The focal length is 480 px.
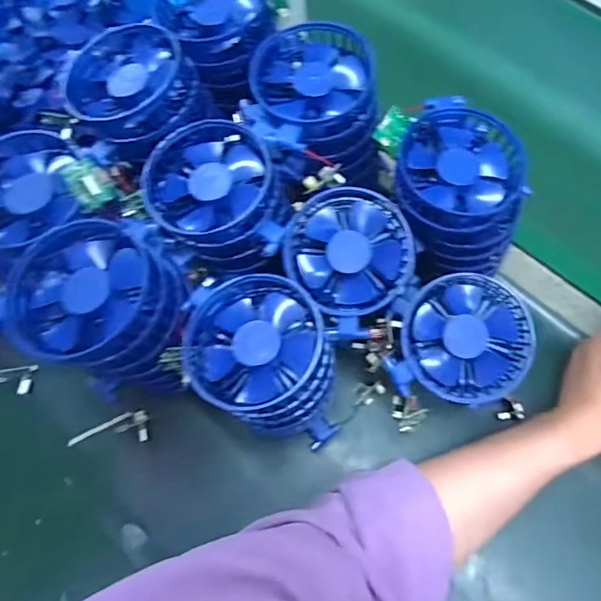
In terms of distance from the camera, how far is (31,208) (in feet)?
1.149

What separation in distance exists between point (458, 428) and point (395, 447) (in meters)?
0.057

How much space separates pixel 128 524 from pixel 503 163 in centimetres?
41.6

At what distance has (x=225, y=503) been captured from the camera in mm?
434

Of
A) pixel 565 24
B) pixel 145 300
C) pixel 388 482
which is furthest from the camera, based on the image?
pixel 565 24

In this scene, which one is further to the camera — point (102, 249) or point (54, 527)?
point (54, 527)

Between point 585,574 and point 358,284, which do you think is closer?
point 358,284

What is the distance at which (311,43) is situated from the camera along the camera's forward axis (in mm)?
349

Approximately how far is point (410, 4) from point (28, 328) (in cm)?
62.4

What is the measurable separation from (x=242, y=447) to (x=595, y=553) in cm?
30.1

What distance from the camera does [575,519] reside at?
15.93 inches

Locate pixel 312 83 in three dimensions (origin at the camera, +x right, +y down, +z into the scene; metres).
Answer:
(0.009, -0.161, 0.343)

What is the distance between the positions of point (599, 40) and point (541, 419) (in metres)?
0.502

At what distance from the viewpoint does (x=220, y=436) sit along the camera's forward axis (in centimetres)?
43.9

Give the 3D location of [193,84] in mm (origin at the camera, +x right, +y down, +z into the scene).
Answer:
(-79, -162, 356)

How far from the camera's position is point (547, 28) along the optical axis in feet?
1.933

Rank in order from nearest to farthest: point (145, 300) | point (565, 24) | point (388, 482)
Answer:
point (145, 300)
point (388, 482)
point (565, 24)

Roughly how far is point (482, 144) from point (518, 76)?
0.338m

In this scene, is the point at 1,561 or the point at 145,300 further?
the point at 1,561

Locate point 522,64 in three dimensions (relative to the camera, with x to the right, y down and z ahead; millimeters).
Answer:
(298, -318, 594)

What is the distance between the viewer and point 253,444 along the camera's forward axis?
1.436ft

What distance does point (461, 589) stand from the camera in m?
0.396

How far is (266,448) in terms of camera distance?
1.432ft
